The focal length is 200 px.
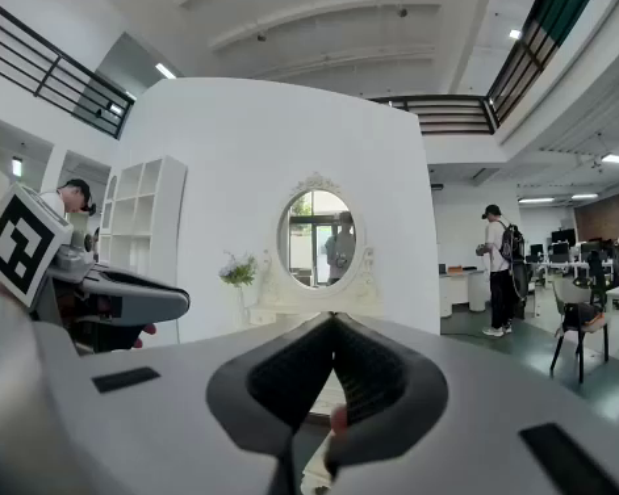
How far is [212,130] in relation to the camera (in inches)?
55.21

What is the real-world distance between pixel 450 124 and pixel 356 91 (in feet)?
8.838

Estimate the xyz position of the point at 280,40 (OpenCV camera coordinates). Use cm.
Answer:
(-76.4, -410.4, 276.2)

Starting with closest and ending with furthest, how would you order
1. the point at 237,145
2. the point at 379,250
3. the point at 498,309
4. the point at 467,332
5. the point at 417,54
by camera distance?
the point at 379,250 < the point at 237,145 < the point at 498,309 < the point at 467,332 < the point at 417,54

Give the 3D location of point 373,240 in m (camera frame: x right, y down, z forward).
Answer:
(0.340, -0.030, 1.024)

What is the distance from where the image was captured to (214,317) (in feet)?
4.362

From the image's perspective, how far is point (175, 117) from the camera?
157.3 cm

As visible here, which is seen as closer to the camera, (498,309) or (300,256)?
(300,256)

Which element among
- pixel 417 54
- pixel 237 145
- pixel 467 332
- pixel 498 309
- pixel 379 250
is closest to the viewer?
pixel 379 250

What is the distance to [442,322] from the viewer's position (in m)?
2.537

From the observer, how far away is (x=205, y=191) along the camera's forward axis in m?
1.369

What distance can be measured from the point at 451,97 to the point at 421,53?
1.758m

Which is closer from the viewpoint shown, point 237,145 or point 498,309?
point 237,145

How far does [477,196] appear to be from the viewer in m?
2.845

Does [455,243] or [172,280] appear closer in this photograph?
[172,280]

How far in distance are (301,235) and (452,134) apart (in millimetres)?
2694

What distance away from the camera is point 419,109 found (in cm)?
226.6

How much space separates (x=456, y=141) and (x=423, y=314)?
2.527 m

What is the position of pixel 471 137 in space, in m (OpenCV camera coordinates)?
(2.231, -1.487, 1.945)

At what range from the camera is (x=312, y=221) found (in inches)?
44.74

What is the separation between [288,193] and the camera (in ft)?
3.799

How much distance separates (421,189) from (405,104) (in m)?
2.410

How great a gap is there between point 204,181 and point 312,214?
89.1 centimetres
